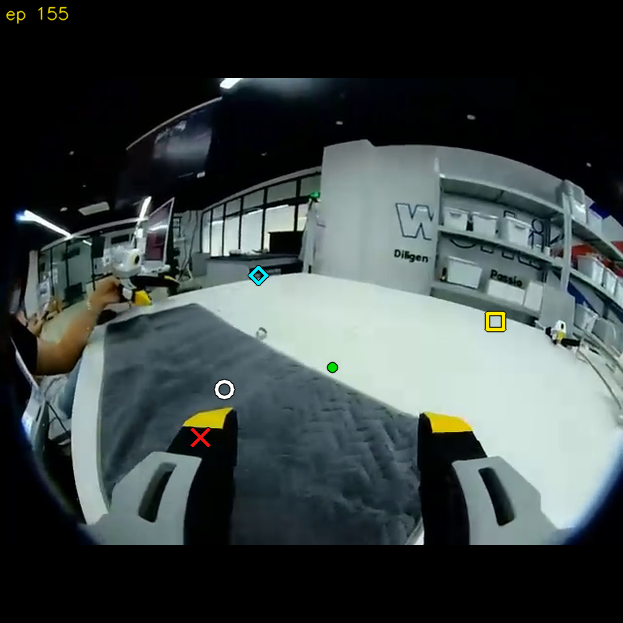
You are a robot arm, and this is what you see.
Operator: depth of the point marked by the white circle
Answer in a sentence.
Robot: The point marked by the white circle sits about 9.3 inches away.
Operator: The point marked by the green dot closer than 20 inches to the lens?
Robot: yep
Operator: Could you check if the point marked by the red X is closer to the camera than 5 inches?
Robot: yep
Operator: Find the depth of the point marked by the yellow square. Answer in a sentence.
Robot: I'd estimate 23.9 inches.
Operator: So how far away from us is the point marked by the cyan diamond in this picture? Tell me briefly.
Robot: 95.7 inches.
